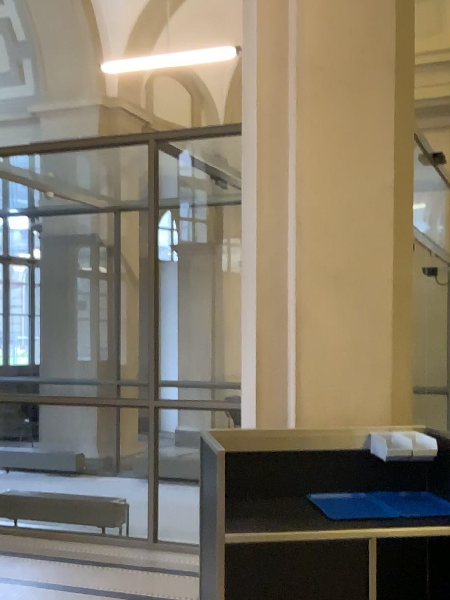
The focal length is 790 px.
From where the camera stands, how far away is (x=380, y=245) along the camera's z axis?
13.6ft

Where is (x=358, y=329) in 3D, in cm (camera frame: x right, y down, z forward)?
(70, 16, 414)

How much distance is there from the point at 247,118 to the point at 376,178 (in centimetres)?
78

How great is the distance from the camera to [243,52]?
4413 millimetres

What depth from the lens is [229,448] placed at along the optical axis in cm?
393

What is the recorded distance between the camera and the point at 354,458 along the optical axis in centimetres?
393

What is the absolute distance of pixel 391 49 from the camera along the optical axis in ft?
13.9

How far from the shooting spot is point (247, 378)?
4.34m

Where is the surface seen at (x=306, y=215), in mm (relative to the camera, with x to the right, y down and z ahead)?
(424, -438, 4126)

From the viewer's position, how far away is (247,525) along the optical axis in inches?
139

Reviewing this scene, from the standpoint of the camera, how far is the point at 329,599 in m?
3.22

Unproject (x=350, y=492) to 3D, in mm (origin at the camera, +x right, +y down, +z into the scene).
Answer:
(617, 941, 3821)

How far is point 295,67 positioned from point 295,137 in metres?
0.37

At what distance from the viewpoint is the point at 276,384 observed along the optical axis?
4.23 metres
